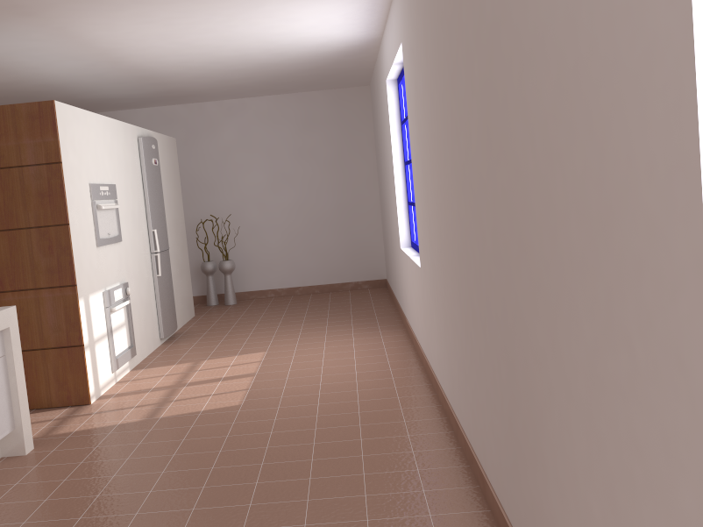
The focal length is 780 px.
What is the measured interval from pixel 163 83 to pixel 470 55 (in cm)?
584

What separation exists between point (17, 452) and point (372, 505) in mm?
2130

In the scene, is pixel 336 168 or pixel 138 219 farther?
pixel 336 168

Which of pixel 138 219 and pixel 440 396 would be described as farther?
pixel 138 219

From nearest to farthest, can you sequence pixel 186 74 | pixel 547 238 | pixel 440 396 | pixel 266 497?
1. pixel 547 238
2. pixel 266 497
3. pixel 440 396
4. pixel 186 74

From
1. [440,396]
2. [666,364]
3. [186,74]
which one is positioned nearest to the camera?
[666,364]

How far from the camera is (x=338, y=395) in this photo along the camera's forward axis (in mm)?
4806

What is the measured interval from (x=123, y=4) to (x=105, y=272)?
1.96 meters

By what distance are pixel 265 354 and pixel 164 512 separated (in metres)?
3.05

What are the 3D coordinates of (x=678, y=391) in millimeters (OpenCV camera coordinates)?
(474, 186, 1153)

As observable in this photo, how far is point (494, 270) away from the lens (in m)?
2.48

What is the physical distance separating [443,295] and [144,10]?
2.68 m

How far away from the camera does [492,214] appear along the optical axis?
2440 millimetres

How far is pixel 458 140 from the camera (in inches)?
117

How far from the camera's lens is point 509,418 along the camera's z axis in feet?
8.10

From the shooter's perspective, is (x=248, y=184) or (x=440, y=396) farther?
(x=248, y=184)

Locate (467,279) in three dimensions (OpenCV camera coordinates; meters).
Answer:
(0.45, 0.06, 3.07)

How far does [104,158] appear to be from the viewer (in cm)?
587

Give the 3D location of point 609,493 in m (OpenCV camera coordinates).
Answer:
(0.50, 0.44, 1.52)

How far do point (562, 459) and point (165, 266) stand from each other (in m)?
5.86

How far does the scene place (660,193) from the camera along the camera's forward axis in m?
1.15

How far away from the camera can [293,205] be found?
967cm

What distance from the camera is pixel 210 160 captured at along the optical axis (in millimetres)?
9610
